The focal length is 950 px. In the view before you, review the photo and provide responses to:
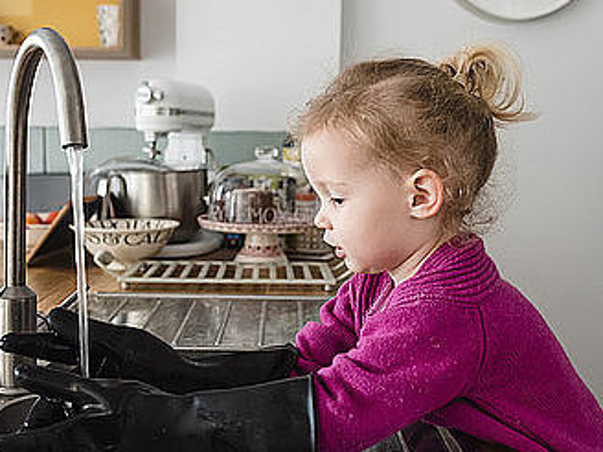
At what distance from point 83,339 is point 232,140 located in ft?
6.00

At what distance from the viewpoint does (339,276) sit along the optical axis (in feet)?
5.81

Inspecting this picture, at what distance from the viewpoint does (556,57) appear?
277cm

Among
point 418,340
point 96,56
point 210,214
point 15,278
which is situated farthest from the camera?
point 96,56

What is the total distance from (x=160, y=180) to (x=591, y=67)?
1.37 m

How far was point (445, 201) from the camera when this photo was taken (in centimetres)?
89

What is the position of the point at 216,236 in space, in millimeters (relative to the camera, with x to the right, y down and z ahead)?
(-202, 24, 2255)

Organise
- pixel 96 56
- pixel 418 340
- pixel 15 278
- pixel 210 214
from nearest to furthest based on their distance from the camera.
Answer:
pixel 418 340, pixel 15 278, pixel 210 214, pixel 96 56

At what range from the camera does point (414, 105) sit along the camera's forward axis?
0.88 meters

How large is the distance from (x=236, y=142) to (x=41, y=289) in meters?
1.15

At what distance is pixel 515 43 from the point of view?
2759 millimetres

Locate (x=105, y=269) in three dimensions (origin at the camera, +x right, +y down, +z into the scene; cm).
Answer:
(-37, 8, 179)

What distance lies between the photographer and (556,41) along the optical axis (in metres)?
2.76

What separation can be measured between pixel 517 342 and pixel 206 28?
1.94 metres

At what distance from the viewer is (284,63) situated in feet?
8.66

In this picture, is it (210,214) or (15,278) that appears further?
(210,214)

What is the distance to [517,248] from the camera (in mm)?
2828

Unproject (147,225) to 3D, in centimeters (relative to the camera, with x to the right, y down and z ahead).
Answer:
(-31, 0, 193)

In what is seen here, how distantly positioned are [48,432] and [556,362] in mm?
465

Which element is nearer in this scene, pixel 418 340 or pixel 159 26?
pixel 418 340

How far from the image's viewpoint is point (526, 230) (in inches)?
111

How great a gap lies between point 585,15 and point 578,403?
82.5 inches

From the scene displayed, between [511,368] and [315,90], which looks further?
[315,90]
